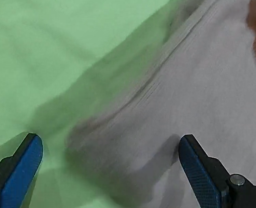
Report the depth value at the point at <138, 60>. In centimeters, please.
13.9 cm
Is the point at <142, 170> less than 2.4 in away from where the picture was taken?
no
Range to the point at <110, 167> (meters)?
0.118 m
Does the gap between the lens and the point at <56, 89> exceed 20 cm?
no
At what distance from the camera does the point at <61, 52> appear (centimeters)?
11.9 cm
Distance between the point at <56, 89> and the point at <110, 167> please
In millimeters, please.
55 mm
